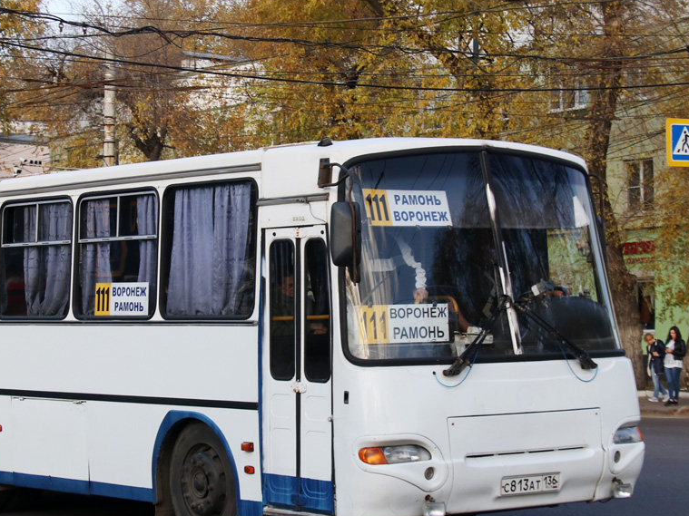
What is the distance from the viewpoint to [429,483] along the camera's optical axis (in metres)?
7.84

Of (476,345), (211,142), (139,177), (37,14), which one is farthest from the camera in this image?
(211,142)

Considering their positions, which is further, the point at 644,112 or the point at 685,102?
the point at 644,112

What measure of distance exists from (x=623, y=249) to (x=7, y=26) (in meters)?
23.5

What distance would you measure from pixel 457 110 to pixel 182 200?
1905 centimetres

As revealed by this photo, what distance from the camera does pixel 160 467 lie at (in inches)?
370

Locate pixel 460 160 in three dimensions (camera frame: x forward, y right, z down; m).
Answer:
(8.61, 0.79, -0.67)

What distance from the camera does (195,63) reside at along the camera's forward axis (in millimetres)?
41662

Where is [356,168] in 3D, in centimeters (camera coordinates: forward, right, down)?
(833, 8, -59)

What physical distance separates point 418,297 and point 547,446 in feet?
4.30

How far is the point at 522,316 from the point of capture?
8445 millimetres

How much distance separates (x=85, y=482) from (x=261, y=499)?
2245 mm

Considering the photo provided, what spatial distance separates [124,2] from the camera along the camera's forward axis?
42.8 m

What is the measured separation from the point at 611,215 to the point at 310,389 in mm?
20067

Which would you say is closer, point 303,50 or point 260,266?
point 260,266

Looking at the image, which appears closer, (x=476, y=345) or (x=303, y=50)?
(x=476, y=345)

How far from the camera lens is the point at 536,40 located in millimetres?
28782

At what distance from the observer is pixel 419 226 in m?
8.28

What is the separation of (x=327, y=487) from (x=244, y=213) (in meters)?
2.13

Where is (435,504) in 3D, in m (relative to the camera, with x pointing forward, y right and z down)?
(7.88, 0.56, 1.53)

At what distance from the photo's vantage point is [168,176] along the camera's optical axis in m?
9.68

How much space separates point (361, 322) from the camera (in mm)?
8069

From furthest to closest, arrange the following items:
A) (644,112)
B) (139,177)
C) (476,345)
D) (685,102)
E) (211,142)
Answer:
(211,142) → (644,112) → (685,102) → (139,177) → (476,345)
